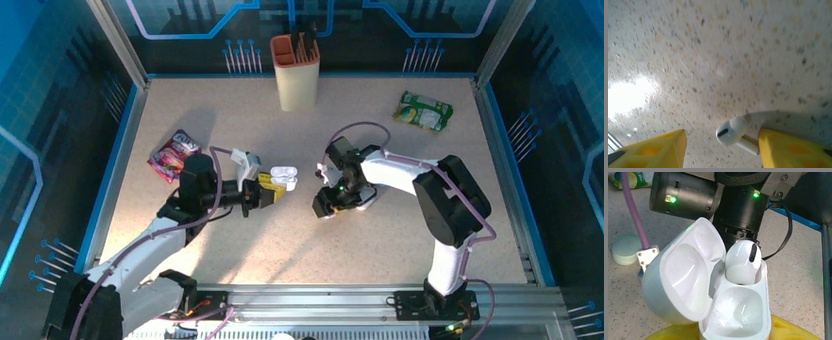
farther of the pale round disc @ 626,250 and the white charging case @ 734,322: The pale round disc.
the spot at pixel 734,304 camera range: 2.8 in.
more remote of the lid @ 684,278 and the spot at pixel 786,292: The spot at pixel 786,292.
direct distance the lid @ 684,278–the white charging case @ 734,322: 0.8 in.
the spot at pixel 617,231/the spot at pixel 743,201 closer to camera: The spot at pixel 743,201.
